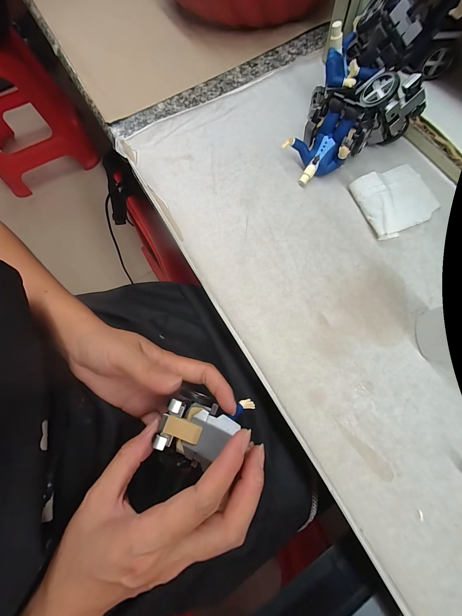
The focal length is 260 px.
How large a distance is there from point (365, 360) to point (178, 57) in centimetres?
47.0

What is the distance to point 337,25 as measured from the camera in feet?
0.672

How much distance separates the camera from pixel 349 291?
20.6 centimetres

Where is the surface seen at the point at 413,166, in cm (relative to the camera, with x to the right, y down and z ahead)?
(16.2, -12.6, 23.5)

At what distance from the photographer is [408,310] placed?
0.200m

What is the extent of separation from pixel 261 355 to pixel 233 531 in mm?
102

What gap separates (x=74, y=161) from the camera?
1.152m

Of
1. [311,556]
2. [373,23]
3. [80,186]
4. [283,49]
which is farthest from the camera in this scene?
[80,186]

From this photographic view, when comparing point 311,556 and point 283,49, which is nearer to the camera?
point 283,49

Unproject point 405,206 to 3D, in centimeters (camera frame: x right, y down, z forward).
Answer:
(14.7, -8.6, 22.3)

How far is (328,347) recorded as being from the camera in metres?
0.194

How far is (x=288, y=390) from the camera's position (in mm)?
187

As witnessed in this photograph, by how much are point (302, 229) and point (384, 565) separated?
230 millimetres

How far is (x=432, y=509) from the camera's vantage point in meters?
0.161

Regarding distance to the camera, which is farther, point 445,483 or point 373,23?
point 373,23

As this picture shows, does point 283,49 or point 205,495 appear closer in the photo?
point 205,495

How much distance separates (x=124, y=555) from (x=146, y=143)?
1.022 feet

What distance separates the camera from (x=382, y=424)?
17.7 centimetres

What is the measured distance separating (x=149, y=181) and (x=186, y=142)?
0.058 meters

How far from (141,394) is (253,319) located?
11.3 centimetres

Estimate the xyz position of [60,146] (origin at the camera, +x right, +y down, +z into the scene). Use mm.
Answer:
(-704, -665, 1093)

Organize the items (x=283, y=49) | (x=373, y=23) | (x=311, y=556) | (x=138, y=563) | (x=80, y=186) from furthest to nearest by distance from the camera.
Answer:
1. (x=80, y=186)
2. (x=311, y=556)
3. (x=283, y=49)
4. (x=373, y=23)
5. (x=138, y=563)

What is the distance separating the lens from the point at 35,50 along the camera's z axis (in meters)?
1.053
